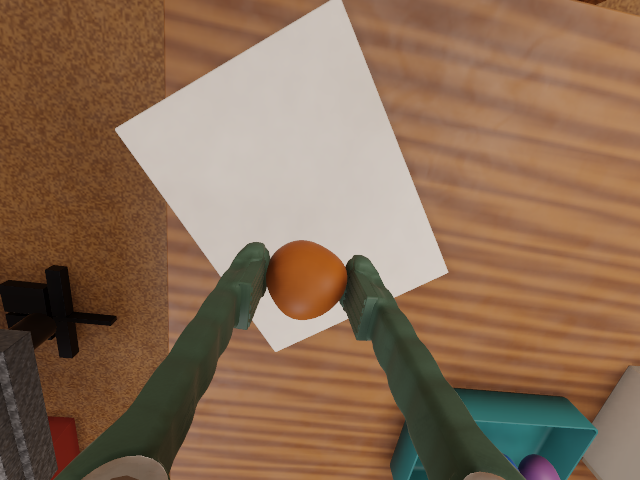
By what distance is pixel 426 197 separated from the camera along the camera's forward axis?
0.307 m

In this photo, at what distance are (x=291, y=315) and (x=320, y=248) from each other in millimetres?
38

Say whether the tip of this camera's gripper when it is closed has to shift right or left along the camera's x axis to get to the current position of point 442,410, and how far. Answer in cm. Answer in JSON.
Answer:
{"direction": "right", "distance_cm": 4.4}

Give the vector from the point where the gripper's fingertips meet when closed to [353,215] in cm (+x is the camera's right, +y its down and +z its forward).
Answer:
(4.2, -4.5, 12.9)

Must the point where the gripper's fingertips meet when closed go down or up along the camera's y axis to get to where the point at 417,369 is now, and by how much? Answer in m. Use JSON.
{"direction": "down", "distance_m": 0.024}

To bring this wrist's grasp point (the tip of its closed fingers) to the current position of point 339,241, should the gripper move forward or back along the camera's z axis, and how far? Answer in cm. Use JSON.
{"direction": "forward", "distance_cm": 13.8}

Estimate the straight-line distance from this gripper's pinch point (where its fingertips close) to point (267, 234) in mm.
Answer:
141

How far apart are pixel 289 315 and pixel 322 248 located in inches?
1.55

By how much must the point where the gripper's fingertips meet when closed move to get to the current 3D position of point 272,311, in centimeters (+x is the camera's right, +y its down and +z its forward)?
(-4.5, 5.9, 16.4)

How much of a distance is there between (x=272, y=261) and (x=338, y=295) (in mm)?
40

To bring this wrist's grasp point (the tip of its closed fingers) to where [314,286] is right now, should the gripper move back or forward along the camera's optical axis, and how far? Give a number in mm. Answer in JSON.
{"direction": "back", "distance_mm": 25}

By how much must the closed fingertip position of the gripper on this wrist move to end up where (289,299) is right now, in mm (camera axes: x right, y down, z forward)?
(-7, 9, -22)

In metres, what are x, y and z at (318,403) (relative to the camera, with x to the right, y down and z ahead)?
(-0.002, 0.214, 0.397)

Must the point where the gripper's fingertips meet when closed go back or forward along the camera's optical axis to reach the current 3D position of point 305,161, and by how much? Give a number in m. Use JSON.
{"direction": "forward", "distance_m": 0.108}

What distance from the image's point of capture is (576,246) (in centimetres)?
33.7

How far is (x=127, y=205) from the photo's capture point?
3.491 feet

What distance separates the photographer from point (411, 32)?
25.5cm

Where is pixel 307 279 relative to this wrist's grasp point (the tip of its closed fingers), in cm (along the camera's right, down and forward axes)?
(0.2, -0.1, -2.4)

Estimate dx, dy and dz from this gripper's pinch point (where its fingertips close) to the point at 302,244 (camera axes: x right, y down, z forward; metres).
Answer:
(-0.001, -0.018, -0.012)

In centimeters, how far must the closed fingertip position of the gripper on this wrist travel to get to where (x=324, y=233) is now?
13.8
